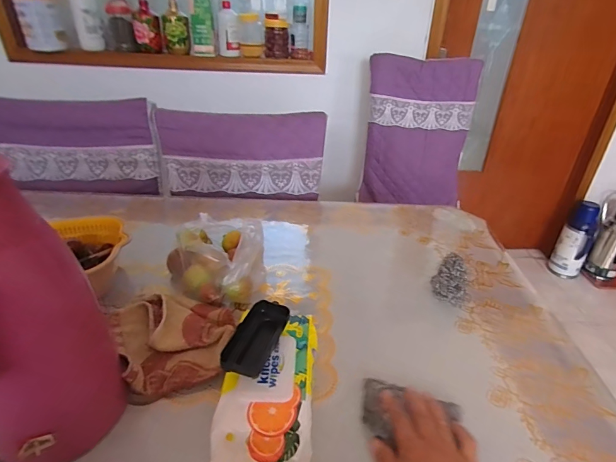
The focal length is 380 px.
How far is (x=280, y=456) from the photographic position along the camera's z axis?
40.0 cm

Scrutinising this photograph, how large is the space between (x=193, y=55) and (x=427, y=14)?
0.858 metres

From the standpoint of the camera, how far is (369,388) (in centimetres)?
48.6

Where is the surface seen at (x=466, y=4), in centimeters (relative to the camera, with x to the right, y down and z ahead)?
(58.8, -83.7, 132.2)

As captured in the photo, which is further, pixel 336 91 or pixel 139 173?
pixel 336 91

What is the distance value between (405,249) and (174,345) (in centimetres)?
45.6

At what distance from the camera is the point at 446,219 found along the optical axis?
85.3 cm

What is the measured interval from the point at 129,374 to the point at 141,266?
31.7cm

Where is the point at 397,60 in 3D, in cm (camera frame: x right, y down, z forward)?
(30.5, -57.9, 123.3)

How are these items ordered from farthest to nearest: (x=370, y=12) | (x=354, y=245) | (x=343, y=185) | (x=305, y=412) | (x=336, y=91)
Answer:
(x=343, y=185), (x=336, y=91), (x=370, y=12), (x=354, y=245), (x=305, y=412)

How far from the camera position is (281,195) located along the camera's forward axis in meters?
1.038

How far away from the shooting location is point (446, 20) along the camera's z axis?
52.03 inches

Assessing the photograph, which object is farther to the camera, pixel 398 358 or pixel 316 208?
pixel 316 208

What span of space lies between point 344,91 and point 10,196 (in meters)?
1.290

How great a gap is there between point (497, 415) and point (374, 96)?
1.092 meters

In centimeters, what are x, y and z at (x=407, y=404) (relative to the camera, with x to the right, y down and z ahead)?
(11.9, 20.4, 45.0)

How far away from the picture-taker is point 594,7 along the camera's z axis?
134.4cm

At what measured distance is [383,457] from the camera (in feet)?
1.322

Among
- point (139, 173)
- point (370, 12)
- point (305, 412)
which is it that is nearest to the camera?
point (305, 412)

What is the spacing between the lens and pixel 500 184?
173.1cm

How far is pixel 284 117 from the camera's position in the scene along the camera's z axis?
97.4 centimetres

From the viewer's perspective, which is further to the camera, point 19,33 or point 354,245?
point 19,33

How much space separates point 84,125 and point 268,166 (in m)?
0.525
